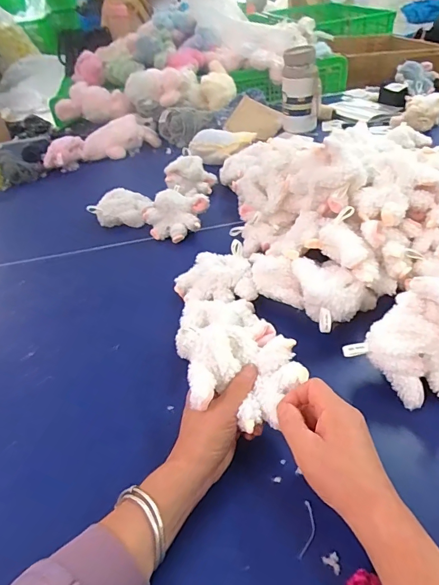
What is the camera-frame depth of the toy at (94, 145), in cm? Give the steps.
Edge pixels: (43, 165), (153, 128)
Physical span across the line of sight ≈ 32.1 cm
Span in the image = √((153 - 43)² + (165 - 128)²) = 116 px
Focal length ≈ 410 px
Distance from the camera = focal length × physical span / span in the image = 410 × 32.1 / 116 = 113.5 cm
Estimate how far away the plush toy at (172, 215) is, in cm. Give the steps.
Edge pixels: (144, 211), (205, 211)
Physical span across the line of sight ≈ 11.8 cm
Span in the image = 205 - 144 = 61 px
Distance from the camera = focal length × physical span / span in the image = 410 × 11.8 / 61 = 79.3 cm
